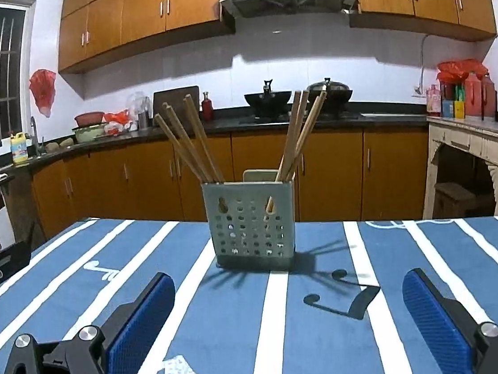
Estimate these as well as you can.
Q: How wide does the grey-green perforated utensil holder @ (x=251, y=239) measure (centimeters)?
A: 13.2cm
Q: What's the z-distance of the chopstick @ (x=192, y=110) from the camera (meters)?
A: 0.349m
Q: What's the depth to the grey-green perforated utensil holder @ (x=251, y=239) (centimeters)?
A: 41.2cm
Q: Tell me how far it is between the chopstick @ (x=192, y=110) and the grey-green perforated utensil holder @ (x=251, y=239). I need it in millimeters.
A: 208mm
